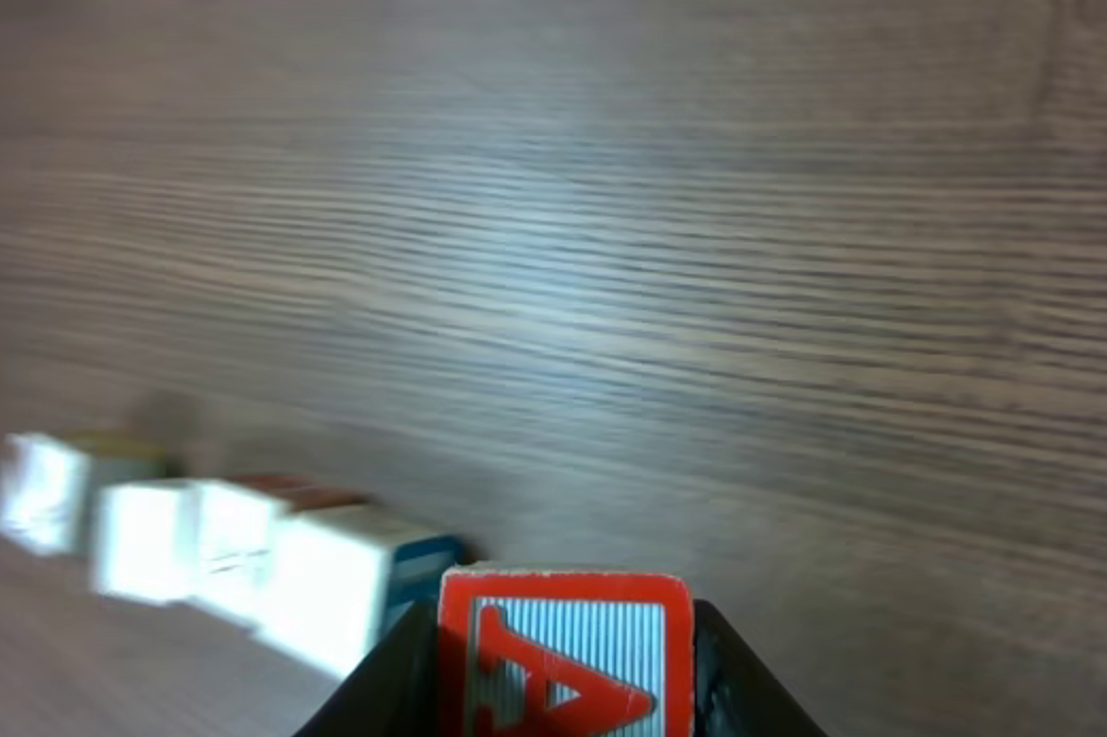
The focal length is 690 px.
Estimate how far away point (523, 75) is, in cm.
18.0
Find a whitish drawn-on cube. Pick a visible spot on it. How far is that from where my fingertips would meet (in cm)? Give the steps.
Where the fingertips would meet: at (565, 633), depth ≈ 9.5 cm
Whitish drawn-on cube: at (60, 468), depth ≈ 19.9 cm
Forward = object depth - fingertip depth = 19.9 - 9.5 = 10.4 cm
Right of the fingertips ≈ -14.7 cm
Down from the fingertips ≈ -0.9 cm
Straight-line distance = √(forward² + right² + down²) = √(10.4² + (-14.7)² + (-0.9)²) = 18.0 cm
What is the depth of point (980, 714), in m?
0.13
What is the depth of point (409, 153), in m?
0.19
